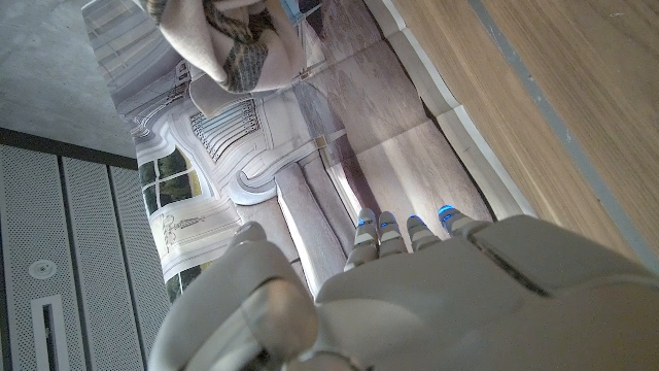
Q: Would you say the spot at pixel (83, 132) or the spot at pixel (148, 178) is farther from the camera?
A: spot at pixel (83, 132)
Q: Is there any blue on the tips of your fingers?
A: Yes, there is blue on your fingertips.
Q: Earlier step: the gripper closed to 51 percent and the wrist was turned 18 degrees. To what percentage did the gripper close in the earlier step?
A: 51 percent
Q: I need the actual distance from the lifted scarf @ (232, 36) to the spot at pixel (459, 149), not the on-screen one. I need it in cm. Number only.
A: 40
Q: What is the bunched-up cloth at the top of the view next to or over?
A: The cloth is over the large printed sheet with a picture of a building.
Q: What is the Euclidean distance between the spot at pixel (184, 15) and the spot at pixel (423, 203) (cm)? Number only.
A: 40
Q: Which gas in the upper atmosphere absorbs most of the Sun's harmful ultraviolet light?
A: Ozone
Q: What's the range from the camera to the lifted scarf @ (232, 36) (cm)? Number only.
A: 21
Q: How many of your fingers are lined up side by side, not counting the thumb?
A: Four fingers
